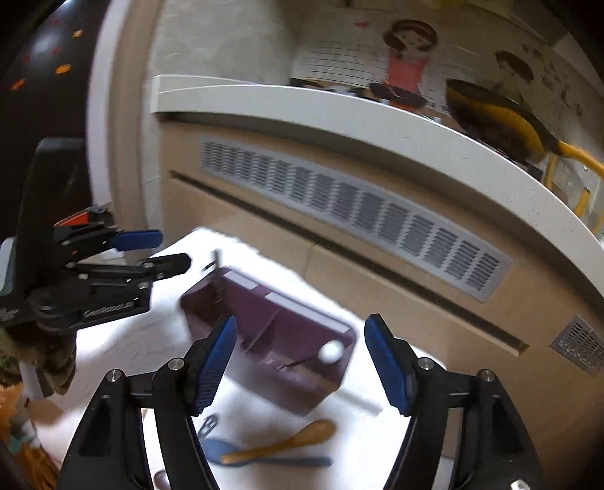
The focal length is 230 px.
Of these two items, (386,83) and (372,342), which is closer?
(372,342)

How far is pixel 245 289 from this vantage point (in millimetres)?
267

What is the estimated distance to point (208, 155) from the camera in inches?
16.45

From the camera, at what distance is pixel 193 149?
43.4 centimetres

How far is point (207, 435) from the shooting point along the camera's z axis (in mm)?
193

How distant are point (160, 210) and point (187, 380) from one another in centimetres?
69.4

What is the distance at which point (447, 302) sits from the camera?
30.6 cm

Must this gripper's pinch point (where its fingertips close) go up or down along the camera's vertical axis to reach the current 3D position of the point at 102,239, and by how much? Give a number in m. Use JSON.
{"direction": "up", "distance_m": 0.050}

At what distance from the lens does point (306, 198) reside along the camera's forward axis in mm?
349

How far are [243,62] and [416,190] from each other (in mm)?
725

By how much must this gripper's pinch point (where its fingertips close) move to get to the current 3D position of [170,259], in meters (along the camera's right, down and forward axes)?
(-0.108, -0.033, 0.039)

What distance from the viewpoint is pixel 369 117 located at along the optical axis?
22.9 centimetres

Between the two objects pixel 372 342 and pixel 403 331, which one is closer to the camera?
pixel 372 342

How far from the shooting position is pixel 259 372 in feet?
0.656

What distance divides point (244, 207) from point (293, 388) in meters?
0.349

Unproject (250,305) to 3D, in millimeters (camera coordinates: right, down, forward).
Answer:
(-61, 61, 272)

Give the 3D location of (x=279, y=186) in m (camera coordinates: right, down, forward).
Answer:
(-0.035, -0.111, 0.364)

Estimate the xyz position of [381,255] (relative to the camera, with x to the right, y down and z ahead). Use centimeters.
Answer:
(11.6, 0.1, 32.6)

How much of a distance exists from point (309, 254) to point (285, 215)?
0.254 feet

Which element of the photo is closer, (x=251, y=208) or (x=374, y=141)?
(x=374, y=141)

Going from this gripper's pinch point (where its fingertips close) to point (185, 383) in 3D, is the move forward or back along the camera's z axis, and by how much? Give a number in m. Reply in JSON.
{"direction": "back", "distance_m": 0.063}

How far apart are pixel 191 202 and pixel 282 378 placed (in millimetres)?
477

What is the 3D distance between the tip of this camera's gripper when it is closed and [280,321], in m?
0.143

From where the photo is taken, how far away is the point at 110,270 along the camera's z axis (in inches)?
4.83

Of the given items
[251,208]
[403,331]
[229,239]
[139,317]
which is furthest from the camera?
[229,239]

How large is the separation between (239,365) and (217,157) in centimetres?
37.6

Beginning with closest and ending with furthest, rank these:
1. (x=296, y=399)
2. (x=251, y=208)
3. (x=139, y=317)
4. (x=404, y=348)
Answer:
(x=404, y=348), (x=296, y=399), (x=139, y=317), (x=251, y=208)
